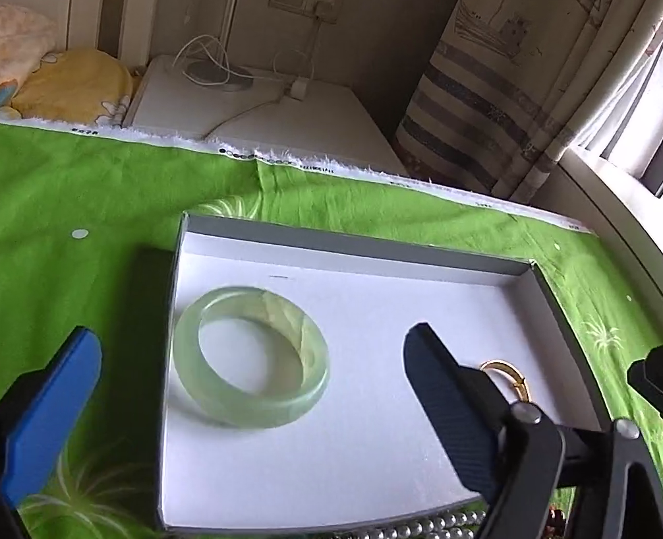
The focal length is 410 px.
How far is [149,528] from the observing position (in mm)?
131

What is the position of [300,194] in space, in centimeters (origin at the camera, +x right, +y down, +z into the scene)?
(-2.4, -5.9, 31.7)

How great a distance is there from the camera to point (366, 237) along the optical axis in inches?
10.45

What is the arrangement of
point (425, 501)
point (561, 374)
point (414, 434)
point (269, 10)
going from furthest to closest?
point (269, 10), point (561, 374), point (414, 434), point (425, 501)

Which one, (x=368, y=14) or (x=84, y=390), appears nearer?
(x=84, y=390)

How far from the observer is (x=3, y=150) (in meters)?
0.23

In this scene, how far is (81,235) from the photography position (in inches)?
8.37

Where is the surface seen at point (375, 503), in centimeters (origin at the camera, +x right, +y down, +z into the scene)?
(2.6, 11.4, 17.6)

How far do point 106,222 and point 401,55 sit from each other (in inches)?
37.66

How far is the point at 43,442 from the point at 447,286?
0.935 ft

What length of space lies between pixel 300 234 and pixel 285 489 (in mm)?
148

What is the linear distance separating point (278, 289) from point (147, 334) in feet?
0.27

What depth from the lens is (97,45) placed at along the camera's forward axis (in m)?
0.71

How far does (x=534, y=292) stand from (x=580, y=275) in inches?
6.33

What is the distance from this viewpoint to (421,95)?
0.78 m

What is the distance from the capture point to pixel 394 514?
0.574ft

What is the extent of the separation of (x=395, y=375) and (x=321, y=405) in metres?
0.05

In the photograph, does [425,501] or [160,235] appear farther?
[160,235]

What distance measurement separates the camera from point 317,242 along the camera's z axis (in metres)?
0.26

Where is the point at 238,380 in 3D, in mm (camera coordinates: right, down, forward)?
(-44, 56, 194)

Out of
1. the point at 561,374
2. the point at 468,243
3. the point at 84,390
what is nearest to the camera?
the point at 84,390

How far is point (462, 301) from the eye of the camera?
11.87 inches

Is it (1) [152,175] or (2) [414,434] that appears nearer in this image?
(2) [414,434]
